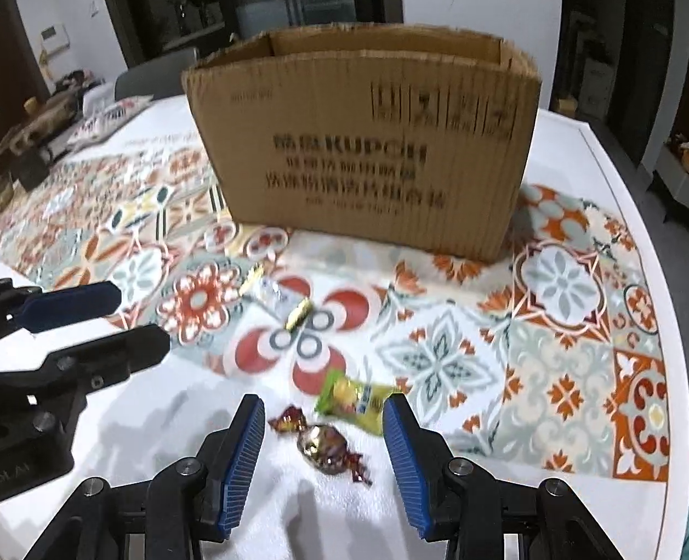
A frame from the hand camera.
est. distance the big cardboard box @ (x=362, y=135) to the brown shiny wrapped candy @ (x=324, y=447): 7.1 inches
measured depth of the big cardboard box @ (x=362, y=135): 7.8 inches
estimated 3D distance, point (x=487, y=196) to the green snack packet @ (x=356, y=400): 5.9 inches
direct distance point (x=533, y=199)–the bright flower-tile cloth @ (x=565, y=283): 4.4 inches
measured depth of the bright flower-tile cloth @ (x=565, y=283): 9.2 inches
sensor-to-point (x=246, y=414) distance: 4.1 inches
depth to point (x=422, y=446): 3.5 inches
